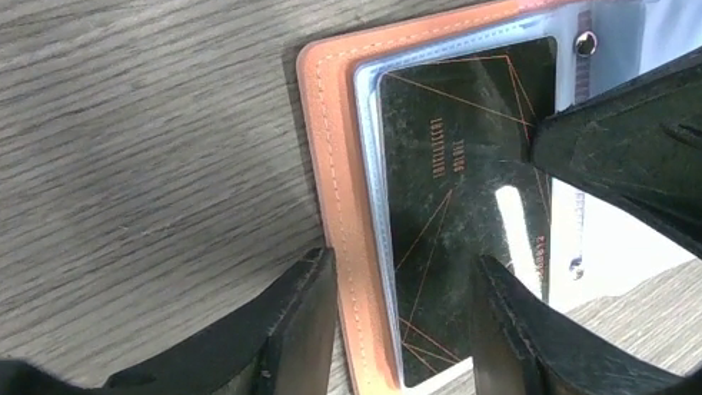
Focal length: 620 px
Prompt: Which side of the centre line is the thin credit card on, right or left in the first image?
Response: Right.

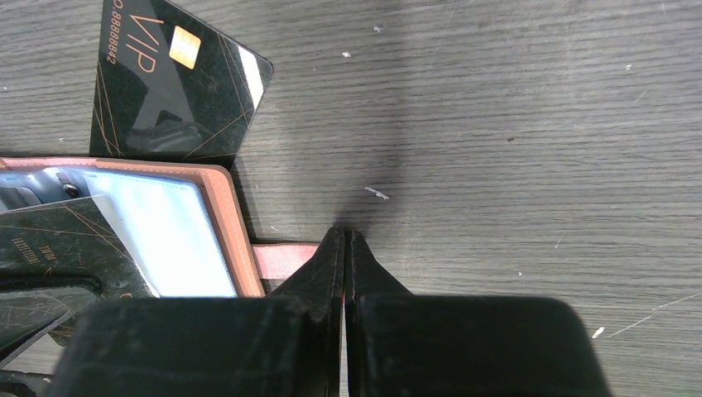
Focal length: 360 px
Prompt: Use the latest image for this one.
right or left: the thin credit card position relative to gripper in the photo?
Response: Left.

